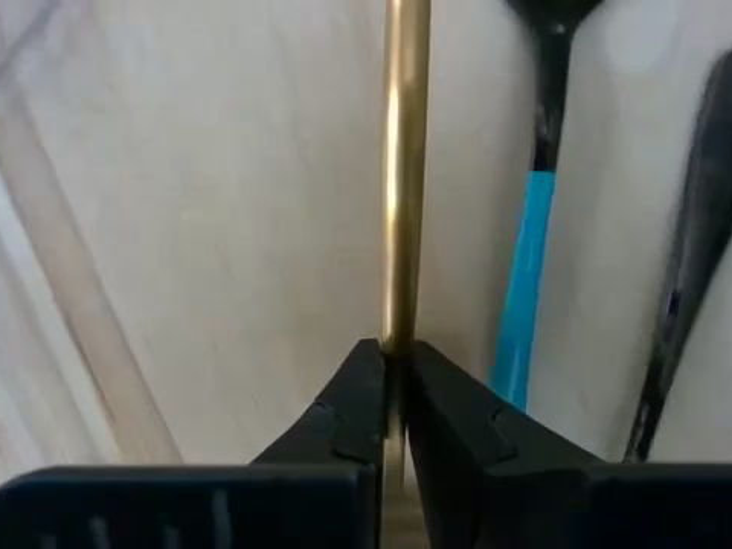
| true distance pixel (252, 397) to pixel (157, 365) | 2.4 cm |
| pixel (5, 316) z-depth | 11.6 cm |
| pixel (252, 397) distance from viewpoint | 11.9 cm |
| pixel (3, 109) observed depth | 10.8 cm |
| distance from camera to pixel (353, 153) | 11.0 cm |
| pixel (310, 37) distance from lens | 10.6 cm |
